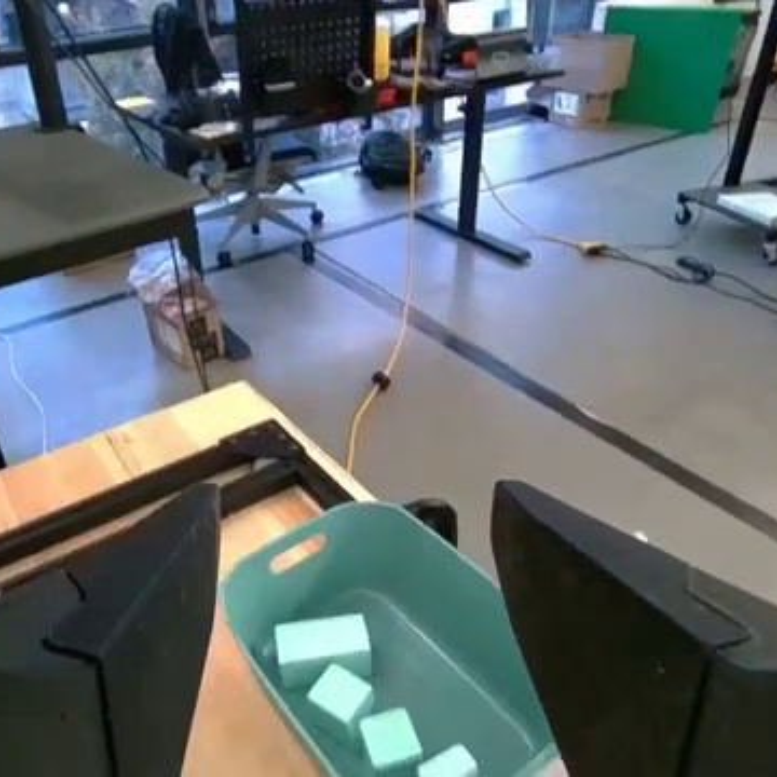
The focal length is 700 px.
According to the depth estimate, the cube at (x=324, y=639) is 18.0 in from the camera.
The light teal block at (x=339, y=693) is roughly 1.3 in across.
